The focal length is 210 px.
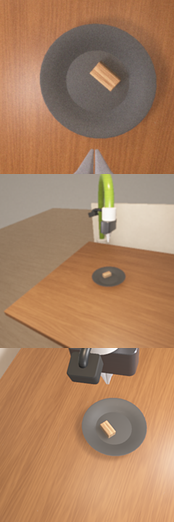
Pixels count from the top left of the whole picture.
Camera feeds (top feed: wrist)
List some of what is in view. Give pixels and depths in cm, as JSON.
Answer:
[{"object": "block", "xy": [105, 75], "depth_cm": 31.1}, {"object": "plate", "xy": [85, 93], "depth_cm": 34.5}]

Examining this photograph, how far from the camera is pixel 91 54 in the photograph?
326mm

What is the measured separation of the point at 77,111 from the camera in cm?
35.3

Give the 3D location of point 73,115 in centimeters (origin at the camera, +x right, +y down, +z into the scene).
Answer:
(-2.3, 4.8, 35.2)

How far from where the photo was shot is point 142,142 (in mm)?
352

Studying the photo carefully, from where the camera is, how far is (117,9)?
1.000ft

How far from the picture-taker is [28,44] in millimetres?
348

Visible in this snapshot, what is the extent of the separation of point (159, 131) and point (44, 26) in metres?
0.256

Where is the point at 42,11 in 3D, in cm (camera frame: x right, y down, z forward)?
(-7.0, -12.0, 32.8)

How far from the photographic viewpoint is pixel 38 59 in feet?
1.151

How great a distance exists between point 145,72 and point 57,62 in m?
0.138

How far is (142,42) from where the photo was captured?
31.0 centimetres

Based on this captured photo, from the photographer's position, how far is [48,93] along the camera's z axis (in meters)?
0.344

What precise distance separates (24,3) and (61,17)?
0.210ft

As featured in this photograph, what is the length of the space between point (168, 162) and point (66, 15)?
299 millimetres
